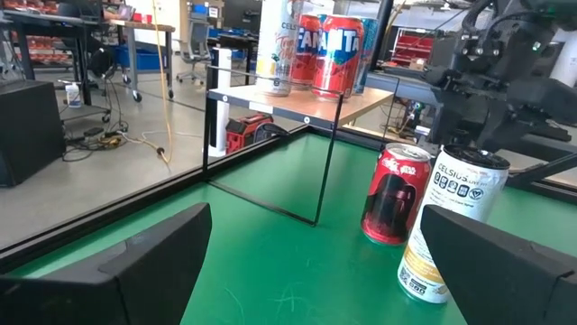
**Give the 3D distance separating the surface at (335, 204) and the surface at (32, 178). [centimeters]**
That's roughly 239.8cm.

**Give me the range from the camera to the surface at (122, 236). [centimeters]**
The camera is 33.3cm from the surface at (122, 236).

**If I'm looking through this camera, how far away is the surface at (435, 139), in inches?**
Estimated at 16.3in.

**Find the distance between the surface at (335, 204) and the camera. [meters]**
Depth: 0.458m.

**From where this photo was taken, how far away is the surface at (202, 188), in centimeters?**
Roughly 45.3cm from the viewpoint.

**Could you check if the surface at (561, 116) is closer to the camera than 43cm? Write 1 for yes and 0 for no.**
1

